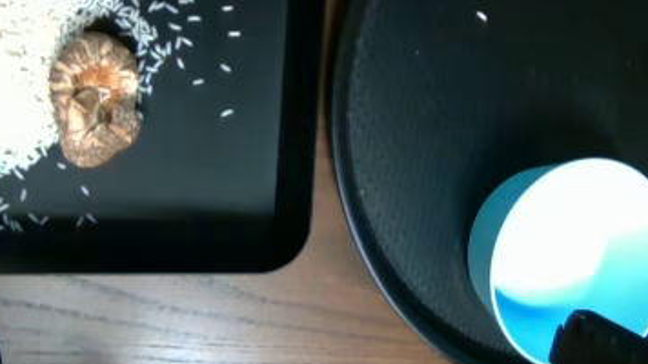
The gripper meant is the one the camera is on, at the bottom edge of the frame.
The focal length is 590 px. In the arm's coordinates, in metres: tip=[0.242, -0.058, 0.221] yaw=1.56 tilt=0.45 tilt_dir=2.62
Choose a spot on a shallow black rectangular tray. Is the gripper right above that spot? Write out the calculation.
Shallow black rectangular tray: pixel (202, 197)
Where the gripper would land: (176, 170)
Error right in the picture ≈ 0.014 m
Error up in the picture ≈ -0.016 m
Picture right, in the arm's axes = (cos(yaw), sin(yaw)) = (cos(1.56), sin(1.56)) = (0.011, 1.000)
Picture up, in the arm's axes = (-sin(yaw), cos(yaw)) = (-1.000, 0.011)
Move = error right * picture right + error up * picture up = 0.014 * (0.011, 1.000) + (-0.016) * (-1.000, 0.011) = (0.016, 0.014) m
Goal = tip + move = (0.242, -0.058) + (0.016, 0.014) = (0.258, -0.044) m
Distance to move = sqrt(0.016^2 + 0.014^2) = 0.021 m
Lined up (within 0.02 m)? 0.021 >= 0.02, so no
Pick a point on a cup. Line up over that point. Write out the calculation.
Cup: pixel (574, 237)
Where the gripper would land: (176, 170)
Error right in the picture ≈ 0.240 m
Error up in the picture ≈ -0.043 m
Picture right, in the arm's axes = (cos(yaw), sin(yaw)) = (cos(1.56), sin(1.56)) = (0.011, 1.000)
Picture up, in the arm's axes = (-sin(yaw), cos(yaw)) = (-1.000, 0.011)
Move = error right * picture right + error up * picture up = 0.240 * (0.011, 1.000) + (-0.043) * (-1.000, 0.011) = (0.046, 0.240) m
Goal = tip + move = (0.242, -0.058) + (0.046, 0.240) = (0.288, 0.182) m
Distance to move = sqrt(0.046^2 + 0.240^2) = 0.244 m
Lined up before the move (within 0.02 m)? 0.244 >= 0.02, so no
